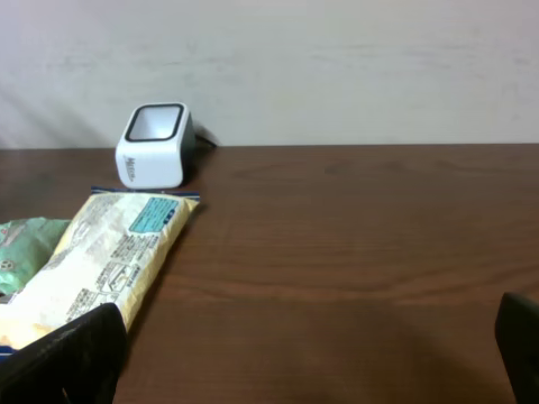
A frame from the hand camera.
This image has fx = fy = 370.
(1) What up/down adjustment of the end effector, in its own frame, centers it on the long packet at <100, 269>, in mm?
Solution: For the arm to point straight at the long packet at <100, 269>, its up/down shift in the end effector's frame is 117 mm down.
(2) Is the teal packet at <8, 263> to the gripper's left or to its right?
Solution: Measured against the claw, the teal packet at <8, 263> lies left.
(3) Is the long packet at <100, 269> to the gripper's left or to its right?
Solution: Measured against the claw, the long packet at <100, 269> lies left.
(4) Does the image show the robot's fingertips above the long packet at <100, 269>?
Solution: No.
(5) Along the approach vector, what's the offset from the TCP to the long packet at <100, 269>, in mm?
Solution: The approach-axis offset between the TCP and the long packet at <100, 269> is 192 mm.
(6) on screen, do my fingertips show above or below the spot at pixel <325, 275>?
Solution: The fingertips appear below the spot at pixel <325, 275> in the picture.
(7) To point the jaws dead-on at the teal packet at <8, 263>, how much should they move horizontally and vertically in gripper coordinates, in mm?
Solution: The sideways and vertical offset from the gripper's axis to the teal packet at <8, 263> is 271 mm left and 118 mm down.
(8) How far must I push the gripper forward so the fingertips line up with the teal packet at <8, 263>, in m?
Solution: The approach depth from the fingertips to the teal packet at <8, 263> is about 0.202 m.
